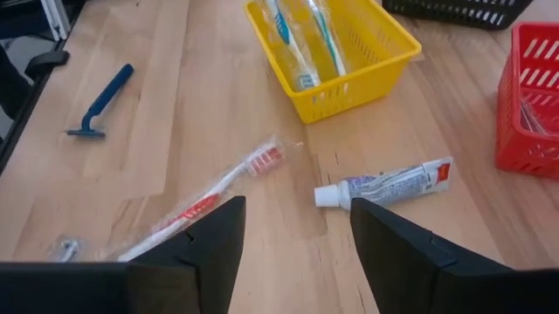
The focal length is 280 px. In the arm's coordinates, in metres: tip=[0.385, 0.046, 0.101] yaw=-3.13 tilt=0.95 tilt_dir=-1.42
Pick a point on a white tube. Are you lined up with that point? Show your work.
White tube: pixel (384, 185)
Going straight down, the gripper lands at: (321, 270)
Offset right in the picture ≈ 0.052 m
Offset up in the picture ≈ 0.053 m
Picture right, in the arm's axes = (cos(yaw), sin(yaw)) = (cos(-3.13), sin(-3.13)) = (-1.000, -0.012)
Picture up, in the arm's axes = (-sin(yaw), cos(yaw)) = (0.012, -1.000)
Move = offset right × picture right + offset up × picture up = 0.052 × (-1.000, -0.012) + 0.053 × (0.012, -1.000) = (-0.051, -0.054) m
New position = tip + move = (0.385, 0.046) + (-0.051, -0.054) = (0.334, -0.008) m
Length of the move = √((-0.051)² + (-0.054)²) = 0.074 m
Lined up (within 0.02 m)? 0.074 ≥ 0.02, so no
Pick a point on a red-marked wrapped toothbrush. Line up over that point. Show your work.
Red-marked wrapped toothbrush: pixel (203, 204)
Going straight down, the gripper lands at: (321, 270)
Offset right in the picture ≈ -0.096 m
Offset up in the picture ≈ 0.056 m
Picture right, in the arm's axes = (cos(yaw), sin(yaw)) = (cos(-3.13), sin(-3.13)) = (-1.000, -0.012)
Picture up, in the arm's axes = (-sin(yaw), cos(yaw)) = (0.012, -1.000)
Move = offset right × picture right + offset up × picture up = -0.096 × (-1.000, -0.012) + 0.056 × (0.012, -1.000) = (0.097, -0.055) m
New position = tip + move = (0.385, 0.046) + (0.097, -0.055) = (0.482, -0.009) m
Length of the move = √(0.097² + (-0.055)²) = 0.112 m
Lined up to begin with (within 0.02 m)? 0.112 ≥ 0.02, so no
